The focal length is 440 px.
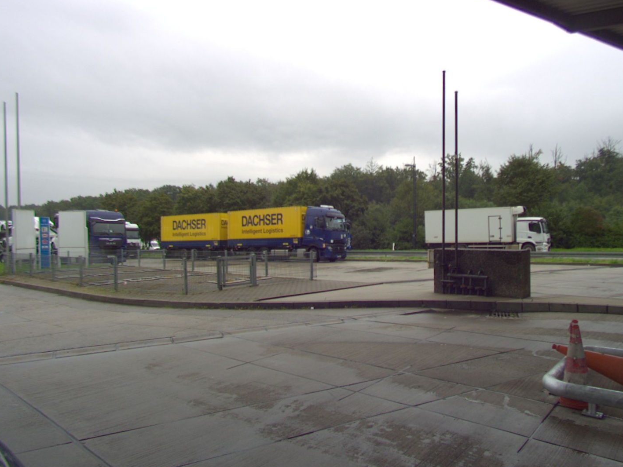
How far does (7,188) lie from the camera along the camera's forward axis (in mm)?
28490

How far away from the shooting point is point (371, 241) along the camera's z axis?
53396mm

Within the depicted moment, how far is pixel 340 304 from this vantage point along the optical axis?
9.50m

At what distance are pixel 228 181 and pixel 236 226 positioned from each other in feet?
106

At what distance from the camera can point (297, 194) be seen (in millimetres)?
53717

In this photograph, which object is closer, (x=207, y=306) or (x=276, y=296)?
(x=207, y=306)

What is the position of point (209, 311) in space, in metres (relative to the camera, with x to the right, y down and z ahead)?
(-2.23, 1.66, 9.83)

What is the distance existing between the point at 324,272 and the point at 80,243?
12.9 meters

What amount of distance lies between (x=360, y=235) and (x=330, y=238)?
65.6 ft

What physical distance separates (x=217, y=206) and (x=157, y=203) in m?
13.4

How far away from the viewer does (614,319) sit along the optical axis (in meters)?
7.39

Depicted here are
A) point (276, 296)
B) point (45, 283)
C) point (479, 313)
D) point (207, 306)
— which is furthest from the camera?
point (45, 283)

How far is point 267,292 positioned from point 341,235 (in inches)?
793

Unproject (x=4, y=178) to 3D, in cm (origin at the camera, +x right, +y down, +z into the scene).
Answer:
(-1856, -322, 2832)

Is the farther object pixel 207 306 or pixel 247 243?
pixel 247 243

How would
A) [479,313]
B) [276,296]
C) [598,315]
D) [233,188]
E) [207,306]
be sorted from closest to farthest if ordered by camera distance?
[598,315], [479,313], [207,306], [276,296], [233,188]

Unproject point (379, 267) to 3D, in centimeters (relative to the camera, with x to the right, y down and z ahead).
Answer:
(393, 190, 2516)

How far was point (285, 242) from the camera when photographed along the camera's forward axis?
32696 mm

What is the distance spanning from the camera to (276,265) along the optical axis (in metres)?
13.3

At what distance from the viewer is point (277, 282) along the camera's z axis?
14.1 meters

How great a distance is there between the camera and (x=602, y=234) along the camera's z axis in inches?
1518

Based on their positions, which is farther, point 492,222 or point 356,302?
point 492,222

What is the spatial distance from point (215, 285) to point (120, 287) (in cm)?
294
